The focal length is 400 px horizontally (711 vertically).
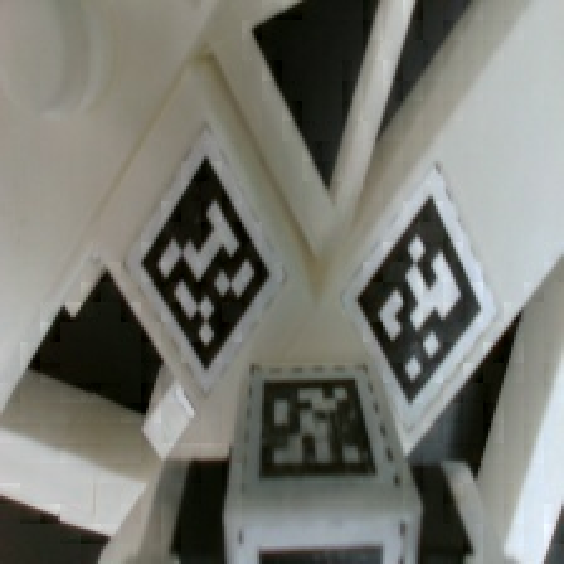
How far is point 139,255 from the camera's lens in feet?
0.28

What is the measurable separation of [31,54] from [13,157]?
0.02m

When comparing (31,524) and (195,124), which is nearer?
(195,124)

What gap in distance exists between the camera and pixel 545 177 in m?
0.08

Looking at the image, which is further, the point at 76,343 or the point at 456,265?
the point at 76,343

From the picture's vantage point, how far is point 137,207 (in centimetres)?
8.4

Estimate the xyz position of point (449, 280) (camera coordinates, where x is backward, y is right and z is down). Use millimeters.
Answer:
(-88, 36, 0)

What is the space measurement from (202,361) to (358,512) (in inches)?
1.77

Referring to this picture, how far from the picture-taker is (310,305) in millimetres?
89

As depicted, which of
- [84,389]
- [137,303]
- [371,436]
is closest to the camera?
[371,436]

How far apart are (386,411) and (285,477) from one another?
0.02 meters

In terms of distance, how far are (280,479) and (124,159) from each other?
4.9 cm

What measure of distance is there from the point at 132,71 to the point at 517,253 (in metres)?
0.08

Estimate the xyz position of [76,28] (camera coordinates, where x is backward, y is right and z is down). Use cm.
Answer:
(-6.6, -3.5, -2.3)

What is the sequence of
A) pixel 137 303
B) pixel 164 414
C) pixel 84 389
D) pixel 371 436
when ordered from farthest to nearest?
pixel 84 389 > pixel 164 414 > pixel 137 303 > pixel 371 436

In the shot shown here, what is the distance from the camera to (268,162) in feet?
0.30

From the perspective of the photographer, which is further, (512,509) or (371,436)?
(512,509)

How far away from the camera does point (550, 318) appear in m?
0.18

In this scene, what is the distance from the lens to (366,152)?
0.09 meters

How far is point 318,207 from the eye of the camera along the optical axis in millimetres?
93

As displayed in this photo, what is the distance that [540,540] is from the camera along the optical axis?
194 mm

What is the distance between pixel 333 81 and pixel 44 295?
0.12m

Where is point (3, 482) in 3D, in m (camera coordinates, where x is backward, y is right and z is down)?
(-0.167, -0.119, 0.049)
